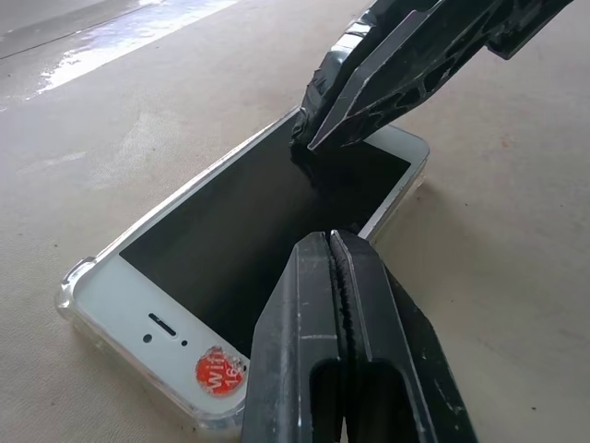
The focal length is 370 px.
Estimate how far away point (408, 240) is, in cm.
12.9
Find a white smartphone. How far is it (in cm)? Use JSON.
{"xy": [177, 293], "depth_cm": 9.6}
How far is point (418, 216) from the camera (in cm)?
13.7
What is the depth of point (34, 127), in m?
0.14
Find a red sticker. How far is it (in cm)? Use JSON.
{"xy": [219, 369], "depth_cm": 8.4}
